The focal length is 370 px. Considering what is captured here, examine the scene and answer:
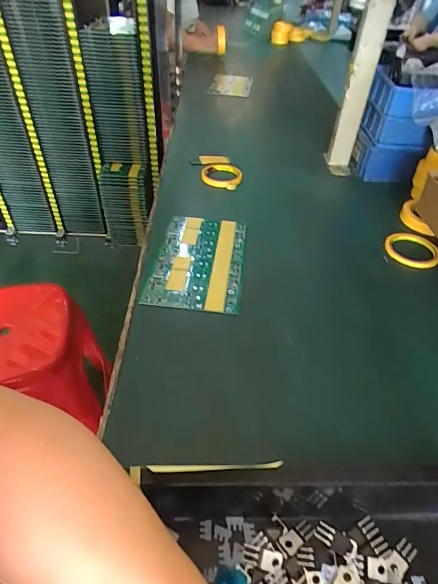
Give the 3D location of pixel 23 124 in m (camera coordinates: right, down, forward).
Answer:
(-0.630, -0.543, 1.194)

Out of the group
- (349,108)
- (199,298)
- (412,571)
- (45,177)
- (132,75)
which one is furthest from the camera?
(45,177)

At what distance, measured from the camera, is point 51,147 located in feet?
4.078

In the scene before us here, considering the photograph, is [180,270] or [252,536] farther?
[180,270]

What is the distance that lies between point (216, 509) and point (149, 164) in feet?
3.831

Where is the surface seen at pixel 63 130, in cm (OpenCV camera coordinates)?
(-51.1, -53.1, 121.3)

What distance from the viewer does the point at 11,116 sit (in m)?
1.192

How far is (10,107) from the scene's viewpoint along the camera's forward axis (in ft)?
3.831

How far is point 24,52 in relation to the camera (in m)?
1.067

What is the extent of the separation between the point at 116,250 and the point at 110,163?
0.504 m

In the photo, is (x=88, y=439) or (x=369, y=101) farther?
(x=369, y=101)

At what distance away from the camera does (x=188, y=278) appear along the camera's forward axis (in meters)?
0.585

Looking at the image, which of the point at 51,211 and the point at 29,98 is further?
the point at 51,211

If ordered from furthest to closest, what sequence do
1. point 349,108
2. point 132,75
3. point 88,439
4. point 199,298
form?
point 132,75, point 349,108, point 199,298, point 88,439

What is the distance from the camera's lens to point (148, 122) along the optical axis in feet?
4.152

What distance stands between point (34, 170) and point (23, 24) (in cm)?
42.7

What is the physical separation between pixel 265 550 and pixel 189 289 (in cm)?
34.7

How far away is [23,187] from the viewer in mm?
1323

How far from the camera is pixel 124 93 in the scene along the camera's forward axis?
3.925 ft

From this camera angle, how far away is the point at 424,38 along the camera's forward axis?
1900mm

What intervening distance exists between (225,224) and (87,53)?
76.5 centimetres

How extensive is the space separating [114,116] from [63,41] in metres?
0.236

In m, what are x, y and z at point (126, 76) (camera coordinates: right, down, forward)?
(-0.282, -0.658, 1.128)
